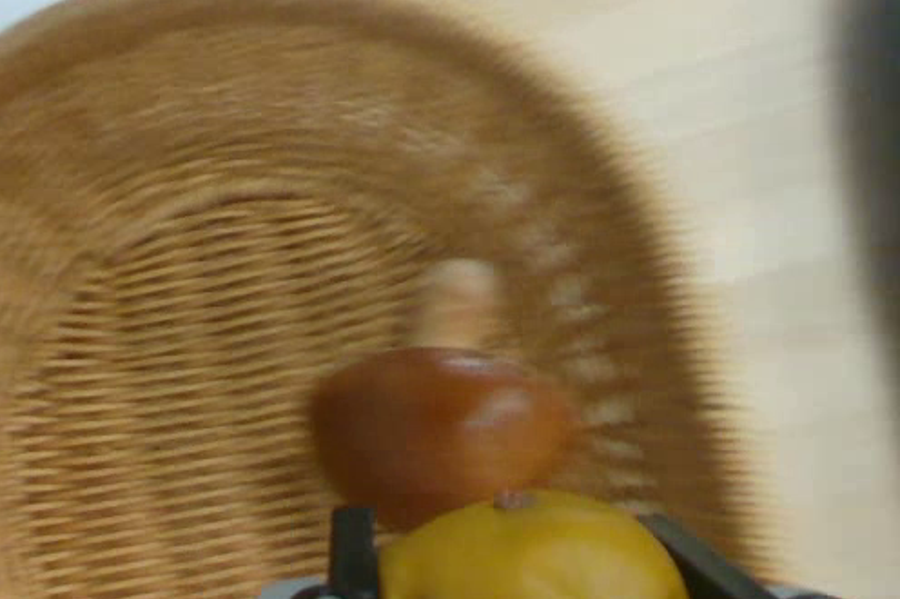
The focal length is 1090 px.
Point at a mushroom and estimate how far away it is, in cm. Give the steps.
Position in the image: (430, 427)
Edges: (322, 469), (510, 360)
Size in pixels = sqrt((510 - 322)**2 + (469 - 360)**2) = 217 px
True size ~ 6.2 cm
Distance from the camera = focal length * true size / size in pixels = 1090 * 6.2 / 217 = 31.1 cm
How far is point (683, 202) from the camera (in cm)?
34.5
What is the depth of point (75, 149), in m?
0.343
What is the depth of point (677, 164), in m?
0.346
